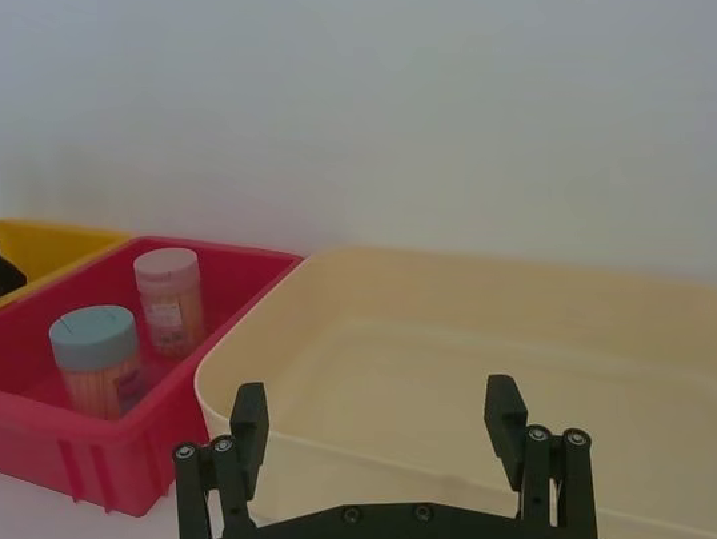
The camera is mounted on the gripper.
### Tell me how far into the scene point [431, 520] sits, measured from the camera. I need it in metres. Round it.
Maybe 0.11 m.

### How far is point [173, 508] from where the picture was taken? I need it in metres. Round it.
I'd say 0.30 m.

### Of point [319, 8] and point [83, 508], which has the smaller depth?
point [83, 508]

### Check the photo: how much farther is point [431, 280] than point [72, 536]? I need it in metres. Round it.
Looks like 0.17 m.

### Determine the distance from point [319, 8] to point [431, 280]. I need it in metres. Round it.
Straight line: 0.24 m.

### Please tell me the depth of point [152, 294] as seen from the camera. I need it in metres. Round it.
It's 0.41 m away.

